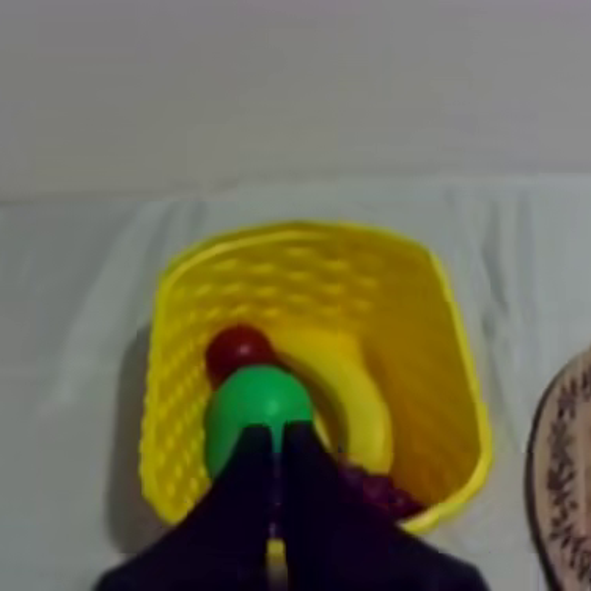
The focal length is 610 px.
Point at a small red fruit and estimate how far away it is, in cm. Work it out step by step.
Location: (238, 351)
Edge pixels: (206, 364), (268, 340)
Apparent size = sqrt((268 - 206)^2 + (364 - 340)^2) = 66 px
Actual size: about 4.8 cm
Distance = focal length * actual size / apparent size = 610 * 4.8 / 66 = 44.4 cm
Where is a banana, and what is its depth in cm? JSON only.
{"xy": [356, 400], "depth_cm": 41.3}
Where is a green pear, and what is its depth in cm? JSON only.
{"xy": [253, 400], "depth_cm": 39.1}
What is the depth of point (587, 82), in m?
0.549
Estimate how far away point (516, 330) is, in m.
0.472
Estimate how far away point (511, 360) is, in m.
0.454
